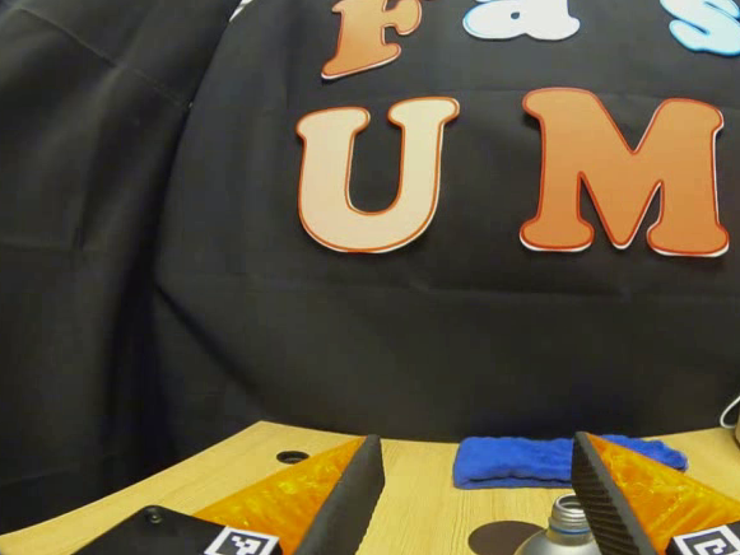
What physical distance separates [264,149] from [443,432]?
0.667 meters

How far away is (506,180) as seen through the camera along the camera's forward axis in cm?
58.8

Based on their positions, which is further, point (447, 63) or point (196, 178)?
point (196, 178)

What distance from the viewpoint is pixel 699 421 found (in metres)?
0.517

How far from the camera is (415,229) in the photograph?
2.070 feet

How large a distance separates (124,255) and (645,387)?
969mm

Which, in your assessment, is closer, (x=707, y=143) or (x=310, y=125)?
(x=707, y=143)

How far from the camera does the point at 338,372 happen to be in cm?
67.0

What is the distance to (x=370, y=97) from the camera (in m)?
0.686

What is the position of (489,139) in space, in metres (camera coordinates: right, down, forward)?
(0.182, -0.252, 0.596)

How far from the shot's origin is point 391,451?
60.1 cm

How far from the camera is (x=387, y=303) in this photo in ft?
2.112

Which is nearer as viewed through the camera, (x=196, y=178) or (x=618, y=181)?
(x=618, y=181)

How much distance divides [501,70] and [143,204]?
73.1 centimetres

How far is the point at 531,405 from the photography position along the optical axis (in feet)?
1.940

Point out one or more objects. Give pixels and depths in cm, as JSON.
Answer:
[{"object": "folded blue cloth", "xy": [513, 461], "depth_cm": 48.0}, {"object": "dark round coaster", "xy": [501, 540], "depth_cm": 33.5}]

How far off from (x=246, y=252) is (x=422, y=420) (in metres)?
0.447

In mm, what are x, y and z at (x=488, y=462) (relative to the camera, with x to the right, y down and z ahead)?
(148, 292, 490)
